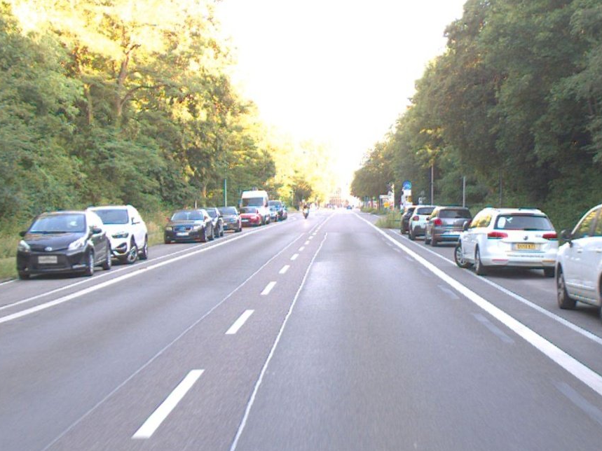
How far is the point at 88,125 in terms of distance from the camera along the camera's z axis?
226 feet

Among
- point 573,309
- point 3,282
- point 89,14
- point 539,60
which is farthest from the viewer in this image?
point 89,14

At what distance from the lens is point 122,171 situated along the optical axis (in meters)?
71.2

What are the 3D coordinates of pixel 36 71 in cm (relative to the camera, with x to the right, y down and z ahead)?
(-1199, -665, 5203)

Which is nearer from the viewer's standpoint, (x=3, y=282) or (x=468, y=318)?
(x=468, y=318)

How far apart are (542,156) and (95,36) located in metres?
27.0

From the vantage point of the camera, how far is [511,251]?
80.0 ft

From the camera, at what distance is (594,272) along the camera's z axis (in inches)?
601

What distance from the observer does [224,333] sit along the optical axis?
13.7 m

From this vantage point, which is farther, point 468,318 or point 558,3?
point 558,3

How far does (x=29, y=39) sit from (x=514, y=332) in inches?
1723

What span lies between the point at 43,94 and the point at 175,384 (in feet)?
143

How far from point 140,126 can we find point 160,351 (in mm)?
64971

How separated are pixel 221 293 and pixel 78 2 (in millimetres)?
48774

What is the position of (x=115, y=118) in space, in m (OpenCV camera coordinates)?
(-11.42, -6.30, 70.45)

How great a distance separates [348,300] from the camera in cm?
1824

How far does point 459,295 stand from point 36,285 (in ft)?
33.0

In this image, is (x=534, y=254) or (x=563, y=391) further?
(x=534, y=254)

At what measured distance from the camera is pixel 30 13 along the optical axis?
185 feet

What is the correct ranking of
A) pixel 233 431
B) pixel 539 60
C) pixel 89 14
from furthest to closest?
pixel 89 14 > pixel 539 60 > pixel 233 431

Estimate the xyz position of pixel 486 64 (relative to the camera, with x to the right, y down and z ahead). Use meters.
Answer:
(7.39, -6.12, 44.58)

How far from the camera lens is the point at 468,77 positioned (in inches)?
2177

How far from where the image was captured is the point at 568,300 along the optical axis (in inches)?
674
